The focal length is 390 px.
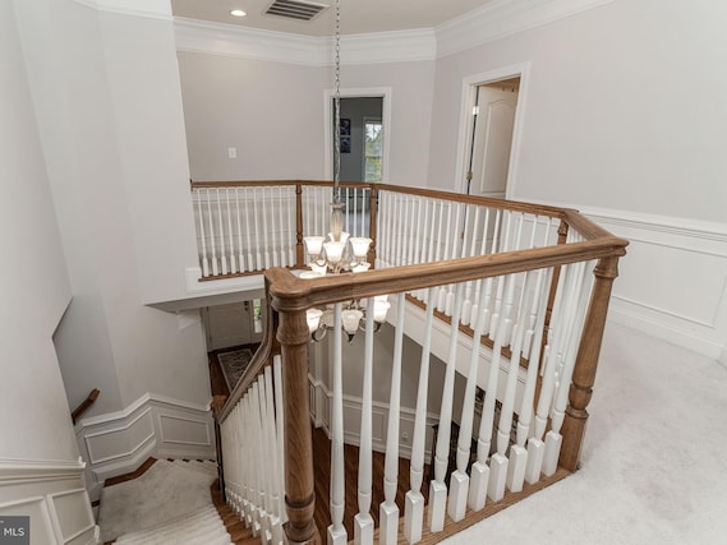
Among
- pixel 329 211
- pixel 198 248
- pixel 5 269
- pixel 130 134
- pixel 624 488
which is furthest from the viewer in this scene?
pixel 329 211

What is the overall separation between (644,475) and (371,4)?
14.3ft

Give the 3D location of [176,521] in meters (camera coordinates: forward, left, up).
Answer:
(2.87, 1.38, -1.84)

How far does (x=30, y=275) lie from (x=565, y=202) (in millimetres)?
4040

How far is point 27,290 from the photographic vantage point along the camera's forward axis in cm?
224

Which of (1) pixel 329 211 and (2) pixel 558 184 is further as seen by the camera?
(1) pixel 329 211

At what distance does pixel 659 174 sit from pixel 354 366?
3.72 m

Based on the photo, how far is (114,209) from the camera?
3154mm

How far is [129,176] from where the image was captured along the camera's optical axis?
3.22m

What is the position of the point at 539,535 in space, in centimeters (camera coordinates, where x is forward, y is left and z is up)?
(135, -59, -89)

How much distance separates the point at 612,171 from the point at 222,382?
21.3ft

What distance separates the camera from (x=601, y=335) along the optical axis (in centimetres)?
151

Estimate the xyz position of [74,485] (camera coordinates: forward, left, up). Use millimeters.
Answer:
(2415, 1816, -1340)

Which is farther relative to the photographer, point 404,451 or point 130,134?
point 404,451

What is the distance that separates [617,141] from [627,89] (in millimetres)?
359

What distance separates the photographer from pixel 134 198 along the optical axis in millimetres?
3286

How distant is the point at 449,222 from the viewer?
3.08 metres

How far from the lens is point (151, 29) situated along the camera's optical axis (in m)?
3.06

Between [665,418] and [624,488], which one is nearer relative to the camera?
[624,488]

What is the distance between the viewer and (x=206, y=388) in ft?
14.9

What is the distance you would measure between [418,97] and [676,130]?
3.01 metres

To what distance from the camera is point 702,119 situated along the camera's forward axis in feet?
8.47

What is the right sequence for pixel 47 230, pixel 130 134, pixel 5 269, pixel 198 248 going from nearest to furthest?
pixel 5 269
pixel 47 230
pixel 130 134
pixel 198 248
